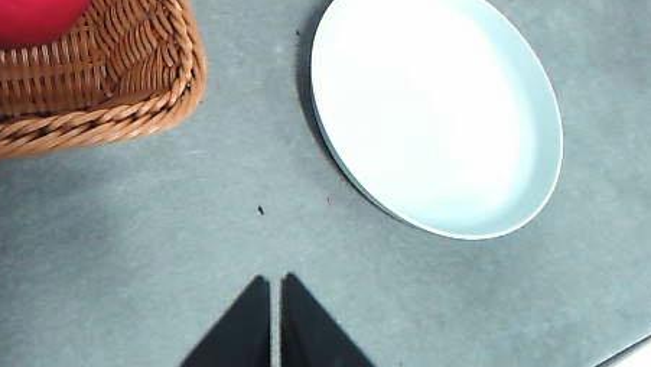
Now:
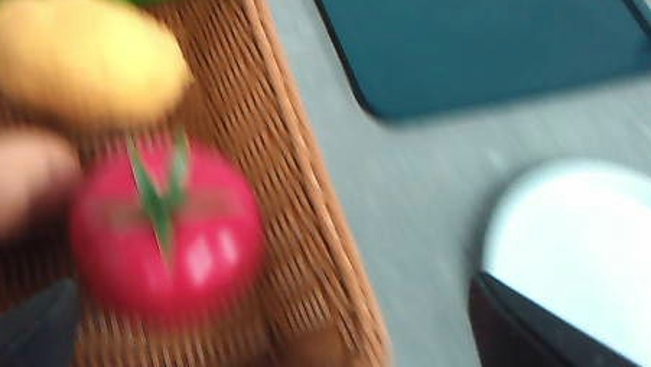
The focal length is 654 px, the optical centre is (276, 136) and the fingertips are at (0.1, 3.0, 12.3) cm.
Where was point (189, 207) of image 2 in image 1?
out of view
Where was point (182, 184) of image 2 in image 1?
out of view
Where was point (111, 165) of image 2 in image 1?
out of view
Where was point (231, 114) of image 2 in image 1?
out of view
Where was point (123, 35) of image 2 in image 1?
out of view
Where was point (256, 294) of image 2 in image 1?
[94, 40]
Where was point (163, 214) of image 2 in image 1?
out of view
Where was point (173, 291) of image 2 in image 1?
out of view
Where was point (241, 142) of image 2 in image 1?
out of view
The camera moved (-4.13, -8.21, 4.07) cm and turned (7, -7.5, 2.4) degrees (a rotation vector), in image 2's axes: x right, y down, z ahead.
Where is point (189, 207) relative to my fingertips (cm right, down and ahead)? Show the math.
In image 1: out of view, so can't triangulate
Depth ≈ 26.9 cm
Right of the camera = (x - centre x) · depth / focal length = (189 - 276) · 26.9 / 654 = -3.6 cm
Down from the camera = (y - centre y) · depth / focal length = (207 - 136) · 26.9 / 654 = 2.9 cm
From the fingertips = (right, down, depth) - fingertips = (-3.6, 2.9, 26.9) - (0.1, 3.0, 12.3) = (-3.7, -0.1, 14.6) cm
Between the fingers? no
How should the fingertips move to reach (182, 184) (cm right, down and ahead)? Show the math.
In image 1: out of view, so can't triangulate
Depth ≈ 27.4 cm
Right of the camera = (x - centre x) · depth / focal length = (182 - 276) · 27.4 / 654 = -3.9 cm
Down from the camera = (y - centre y) · depth / focal length = (184 - 136) · 27.4 / 654 = 2.0 cm
From the fingertips = (right, down, depth) - fingertips = (-3.9, 2.0, 27.4) - (0.1, 3.0, 12.3) = (-4.0, -1.0, 15.1) cm
Between the fingers? no
